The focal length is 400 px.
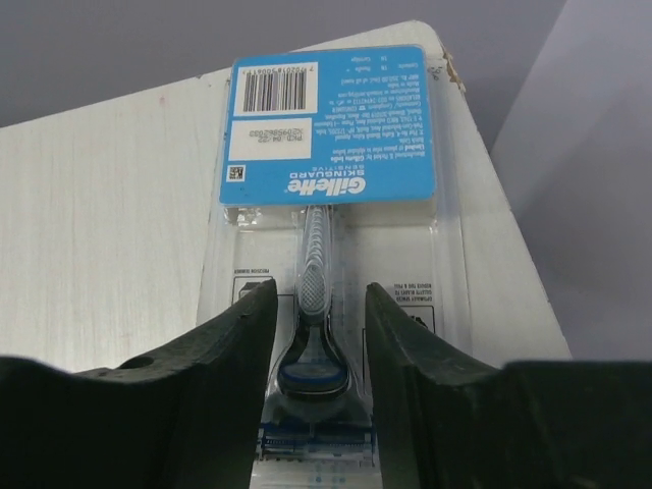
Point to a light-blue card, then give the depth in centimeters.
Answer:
(331, 132), 14.8 centimeters

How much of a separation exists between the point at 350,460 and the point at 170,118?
0.165 m

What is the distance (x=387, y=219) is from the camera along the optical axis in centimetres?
15.5

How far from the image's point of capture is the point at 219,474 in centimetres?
8.0

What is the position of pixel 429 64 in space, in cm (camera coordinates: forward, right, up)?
(18.7, 4.5, 8.3)

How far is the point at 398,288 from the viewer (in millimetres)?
152

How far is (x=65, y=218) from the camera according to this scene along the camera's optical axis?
0.178m

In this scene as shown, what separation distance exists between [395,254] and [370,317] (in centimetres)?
4.1

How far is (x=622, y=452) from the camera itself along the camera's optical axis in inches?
1.15

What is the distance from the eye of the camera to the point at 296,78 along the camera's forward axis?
159 mm

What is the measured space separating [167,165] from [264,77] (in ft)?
0.198

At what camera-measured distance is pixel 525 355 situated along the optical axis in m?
0.142

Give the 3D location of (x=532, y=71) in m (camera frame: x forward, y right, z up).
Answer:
(0.401, 0.200, 0.172)

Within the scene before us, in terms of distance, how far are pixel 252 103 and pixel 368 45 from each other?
0.244 ft

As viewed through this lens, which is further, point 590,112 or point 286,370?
point 590,112

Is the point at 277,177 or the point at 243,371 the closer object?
the point at 243,371

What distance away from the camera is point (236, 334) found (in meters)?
0.094

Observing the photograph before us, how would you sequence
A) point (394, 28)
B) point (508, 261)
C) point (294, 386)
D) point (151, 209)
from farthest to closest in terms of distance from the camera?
point (394, 28) → point (151, 209) → point (508, 261) → point (294, 386)
